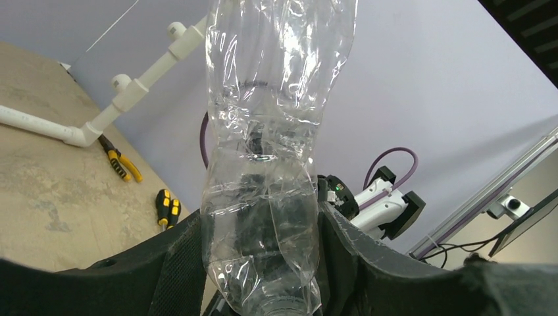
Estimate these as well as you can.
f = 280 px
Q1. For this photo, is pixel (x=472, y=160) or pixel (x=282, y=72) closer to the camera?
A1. Pixel (x=282, y=72)

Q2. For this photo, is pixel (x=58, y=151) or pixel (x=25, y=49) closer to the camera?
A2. Pixel (x=58, y=151)

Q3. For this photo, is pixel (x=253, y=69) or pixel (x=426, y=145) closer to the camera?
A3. Pixel (x=253, y=69)

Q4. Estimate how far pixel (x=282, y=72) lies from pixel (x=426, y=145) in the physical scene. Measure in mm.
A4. 725 millimetres

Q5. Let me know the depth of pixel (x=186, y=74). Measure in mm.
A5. 791 millimetres

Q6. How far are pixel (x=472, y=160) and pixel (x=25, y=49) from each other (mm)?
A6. 1140 millimetres

